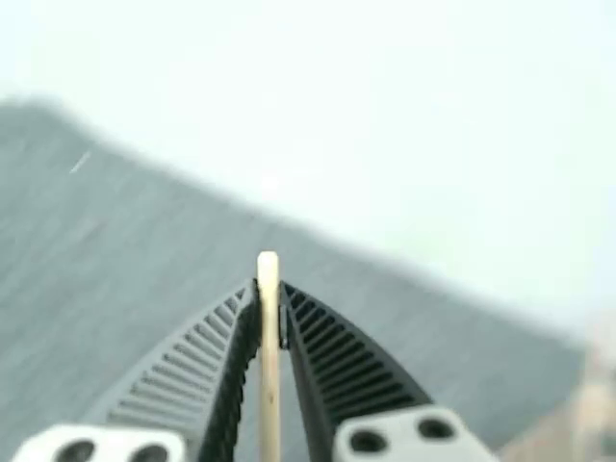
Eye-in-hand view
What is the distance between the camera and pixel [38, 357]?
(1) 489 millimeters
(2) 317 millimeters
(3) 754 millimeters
2
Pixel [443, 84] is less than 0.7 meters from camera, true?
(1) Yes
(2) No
1
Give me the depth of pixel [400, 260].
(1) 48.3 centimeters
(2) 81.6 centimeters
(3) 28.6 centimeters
1
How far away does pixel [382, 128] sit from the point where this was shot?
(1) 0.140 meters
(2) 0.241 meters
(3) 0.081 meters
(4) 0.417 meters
4
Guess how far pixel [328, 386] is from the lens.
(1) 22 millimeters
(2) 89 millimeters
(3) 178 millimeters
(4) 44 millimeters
2
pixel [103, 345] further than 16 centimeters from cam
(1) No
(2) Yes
2
